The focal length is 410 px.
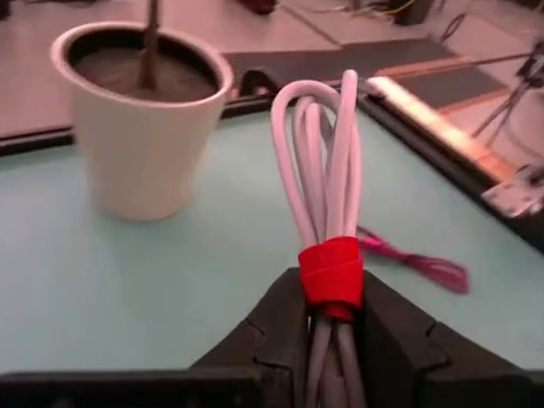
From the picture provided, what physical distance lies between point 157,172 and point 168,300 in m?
0.11

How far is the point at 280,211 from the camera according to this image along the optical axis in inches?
18.88

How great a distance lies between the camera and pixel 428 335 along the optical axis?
6.7cm

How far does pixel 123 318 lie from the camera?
327 millimetres

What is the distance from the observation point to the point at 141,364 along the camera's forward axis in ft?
1.00

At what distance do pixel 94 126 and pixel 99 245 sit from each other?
0.369 feet

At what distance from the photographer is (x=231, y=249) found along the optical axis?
0.41 m

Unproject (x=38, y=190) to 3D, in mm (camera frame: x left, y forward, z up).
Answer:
(223, 401, 13)

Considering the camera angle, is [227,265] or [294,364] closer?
[294,364]

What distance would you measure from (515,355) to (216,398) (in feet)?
1.60

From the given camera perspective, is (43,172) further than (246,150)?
No

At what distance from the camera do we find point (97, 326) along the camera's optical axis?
31.6 centimetres

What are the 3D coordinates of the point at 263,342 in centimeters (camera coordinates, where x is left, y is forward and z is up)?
(0.1, 6.5, -2.2)

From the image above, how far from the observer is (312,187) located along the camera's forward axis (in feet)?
0.36

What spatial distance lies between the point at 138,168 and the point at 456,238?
16.39 inches

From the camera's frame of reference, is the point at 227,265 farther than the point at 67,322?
Yes

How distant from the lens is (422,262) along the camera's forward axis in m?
0.47
